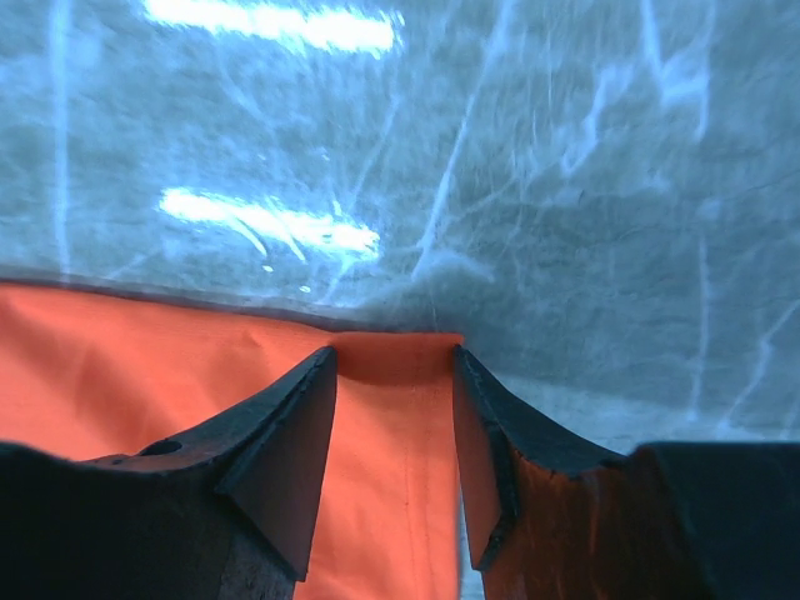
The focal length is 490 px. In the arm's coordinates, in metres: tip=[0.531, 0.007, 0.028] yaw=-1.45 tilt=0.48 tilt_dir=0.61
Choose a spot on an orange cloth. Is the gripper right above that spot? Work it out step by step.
Orange cloth: at (104, 374)
Going straight down, the gripper lands at: (398, 346)
Gap right in the image ≈ -0.116 m
Gap up in the image ≈ -0.025 m
Image right, in the arm's axes = (cos(yaw), sin(yaw)) = (cos(-1.45), sin(-1.45)) = (0.121, -0.993)
Image up, in the arm's axes = (-sin(yaw), cos(yaw)) = (0.993, 0.121)
Move = gap right × image right + gap up × image up = -0.116 × (0.121, -0.993) + (-0.025) × (0.993, 0.121) = (-0.039, 0.112) m
New position = tip + move = (0.531, 0.007) + (-0.039, 0.112) = (0.492, 0.119) m
Length of the move = √((-0.039)² + 0.112²) = 0.119 m
Lined up (within 0.02 m)? 0.119 ≥ 0.02, so no
